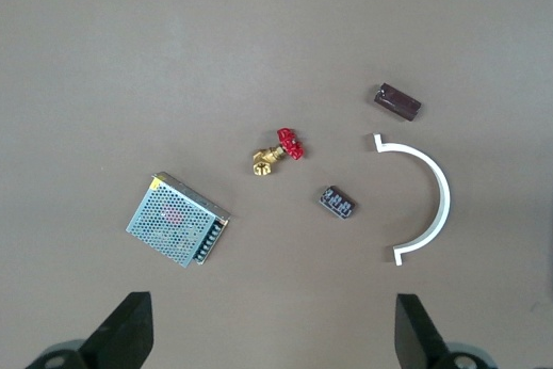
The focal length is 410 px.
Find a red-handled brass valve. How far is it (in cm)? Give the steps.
Pixel: (290, 145)
Edges: (253, 162), (296, 140)
Span in pixels = sqrt((296 - 253)**2 + (162 - 140)**2) = 48 px
Physical span ~ 7.3 cm
Depth = focal length * physical span / span in pixels = 410 * 7.3 / 48 = 62.4 cm
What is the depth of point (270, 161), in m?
0.604
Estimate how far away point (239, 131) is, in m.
0.631
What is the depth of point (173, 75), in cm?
62.9
